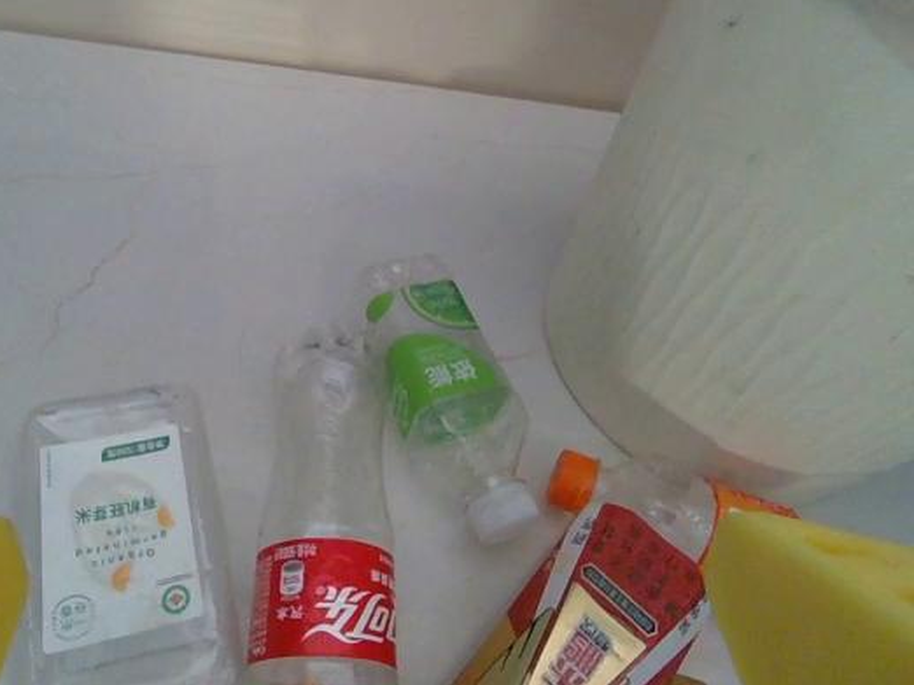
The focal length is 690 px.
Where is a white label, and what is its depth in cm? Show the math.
Position in the image: (118, 535)
Edges: (97, 439), (124, 637)
Size in the image = sqrt((124 - 97)**2 + (637 - 439)**2) = 200 px
Real size ~ 8.4 cm
Distance from the camera = focal length * real size / size in the image = 690 * 8.4 / 200 = 29.0 cm
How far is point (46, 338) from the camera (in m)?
0.398
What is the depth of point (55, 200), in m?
0.465
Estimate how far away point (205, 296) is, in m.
0.432
